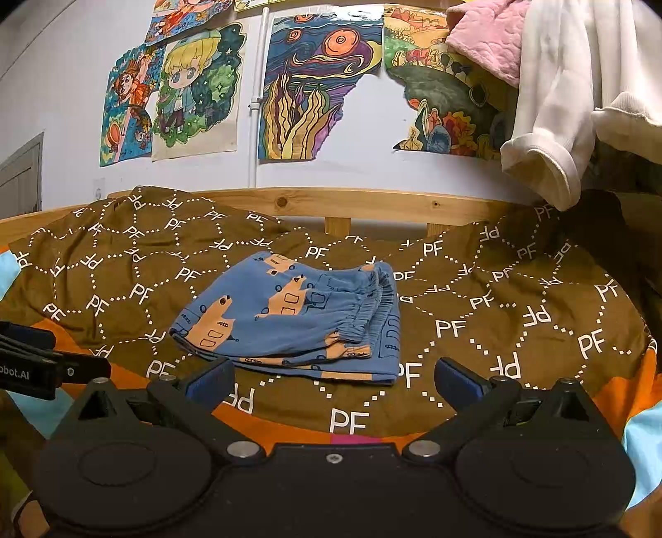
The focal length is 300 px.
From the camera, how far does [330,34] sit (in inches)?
20.28

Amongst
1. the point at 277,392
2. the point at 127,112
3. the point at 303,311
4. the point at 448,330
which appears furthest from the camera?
the point at 127,112

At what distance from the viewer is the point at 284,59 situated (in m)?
0.547

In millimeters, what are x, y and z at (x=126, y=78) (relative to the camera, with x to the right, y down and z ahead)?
(-627, -620, 606)

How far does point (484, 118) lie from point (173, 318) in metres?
0.666

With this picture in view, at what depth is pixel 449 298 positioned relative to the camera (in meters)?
0.359

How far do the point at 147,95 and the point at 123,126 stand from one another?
11.7 centimetres

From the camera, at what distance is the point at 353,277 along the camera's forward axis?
0.344 meters

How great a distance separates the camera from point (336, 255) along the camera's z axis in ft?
1.671

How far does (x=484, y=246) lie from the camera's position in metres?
0.432

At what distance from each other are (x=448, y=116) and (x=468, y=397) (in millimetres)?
609

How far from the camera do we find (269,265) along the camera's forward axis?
1.290ft

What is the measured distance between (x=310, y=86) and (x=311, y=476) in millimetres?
687

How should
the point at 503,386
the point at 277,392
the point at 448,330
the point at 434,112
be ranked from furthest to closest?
1. the point at 434,112
2. the point at 448,330
3. the point at 277,392
4. the point at 503,386

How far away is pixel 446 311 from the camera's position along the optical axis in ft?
1.069

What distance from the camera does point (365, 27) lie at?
1.636 feet

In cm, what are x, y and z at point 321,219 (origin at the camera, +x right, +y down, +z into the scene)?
(-2.7, -12.2, 57.3)

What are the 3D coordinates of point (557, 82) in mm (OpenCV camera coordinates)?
(261, -239, 232)

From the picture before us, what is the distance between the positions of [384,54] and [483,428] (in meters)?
0.690

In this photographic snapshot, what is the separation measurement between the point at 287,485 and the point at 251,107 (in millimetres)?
711

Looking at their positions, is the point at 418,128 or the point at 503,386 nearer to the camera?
the point at 503,386

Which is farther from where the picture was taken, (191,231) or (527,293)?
(191,231)

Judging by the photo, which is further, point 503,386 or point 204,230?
point 204,230
